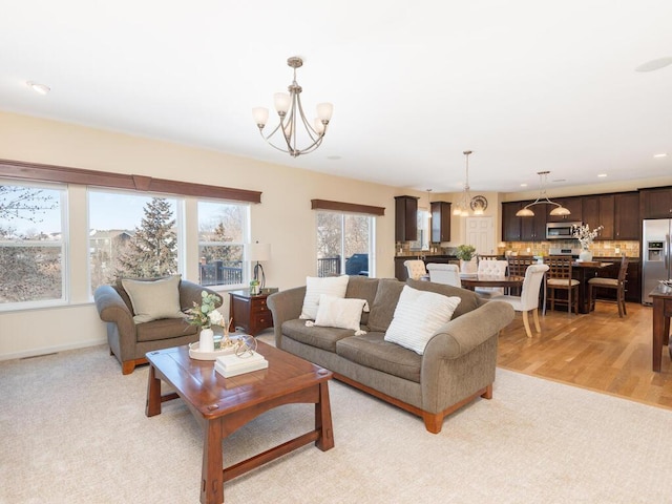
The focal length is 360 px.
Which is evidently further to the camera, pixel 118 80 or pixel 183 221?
pixel 183 221

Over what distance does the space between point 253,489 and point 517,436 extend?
1.63 meters

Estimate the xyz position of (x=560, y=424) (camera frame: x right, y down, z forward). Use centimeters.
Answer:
(151, 116, 241)

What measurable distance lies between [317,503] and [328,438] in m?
0.46

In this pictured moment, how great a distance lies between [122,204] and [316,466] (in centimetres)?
393

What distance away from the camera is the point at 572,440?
221cm

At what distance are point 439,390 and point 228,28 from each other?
2615 mm

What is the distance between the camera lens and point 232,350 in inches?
99.0

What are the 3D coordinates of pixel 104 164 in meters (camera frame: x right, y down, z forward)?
(-2.66, -1.01, 4.12)

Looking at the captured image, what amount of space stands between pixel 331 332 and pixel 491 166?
4413mm

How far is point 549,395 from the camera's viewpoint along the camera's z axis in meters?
2.85

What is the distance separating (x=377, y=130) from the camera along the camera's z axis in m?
4.16

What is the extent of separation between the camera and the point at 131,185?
427 cm

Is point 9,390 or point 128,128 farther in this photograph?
point 128,128

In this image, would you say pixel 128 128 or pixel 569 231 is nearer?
pixel 128 128

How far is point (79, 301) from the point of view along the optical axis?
4047mm

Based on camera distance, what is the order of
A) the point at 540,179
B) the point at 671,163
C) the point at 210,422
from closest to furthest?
the point at 210,422 < the point at 671,163 < the point at 540,179

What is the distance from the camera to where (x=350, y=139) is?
14.7ft

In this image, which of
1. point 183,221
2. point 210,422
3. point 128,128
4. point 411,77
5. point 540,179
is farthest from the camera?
point 540,179

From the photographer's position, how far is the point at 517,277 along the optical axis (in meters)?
5.09

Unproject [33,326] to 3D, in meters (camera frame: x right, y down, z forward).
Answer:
(-3.22, 0.79, 3.80)

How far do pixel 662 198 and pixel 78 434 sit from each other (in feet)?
30.3

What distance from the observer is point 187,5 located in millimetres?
1988
